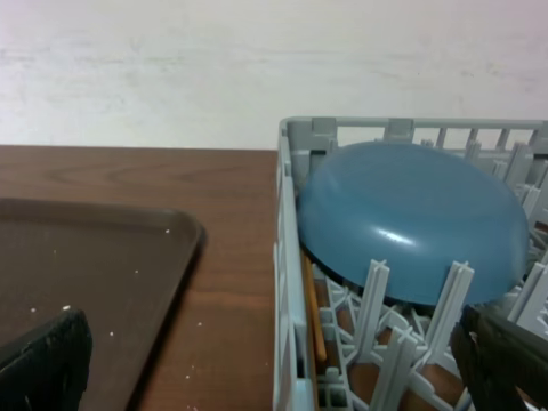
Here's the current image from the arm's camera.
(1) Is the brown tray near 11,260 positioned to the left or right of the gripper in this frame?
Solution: left
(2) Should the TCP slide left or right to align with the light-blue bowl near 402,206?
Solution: right
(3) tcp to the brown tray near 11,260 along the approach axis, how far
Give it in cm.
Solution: 23.5 cm
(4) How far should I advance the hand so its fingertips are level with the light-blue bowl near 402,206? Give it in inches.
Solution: 7.0 in
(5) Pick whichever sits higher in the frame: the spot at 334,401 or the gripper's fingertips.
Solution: the gripper's fingertips
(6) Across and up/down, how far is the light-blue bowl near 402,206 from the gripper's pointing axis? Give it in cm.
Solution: right: 10.0 cm, then down: 4.5 cm
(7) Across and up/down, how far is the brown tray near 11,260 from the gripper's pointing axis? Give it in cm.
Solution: left: 25.4 cm, then down: 13.2 cm
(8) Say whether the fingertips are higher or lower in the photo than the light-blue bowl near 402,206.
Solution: lower
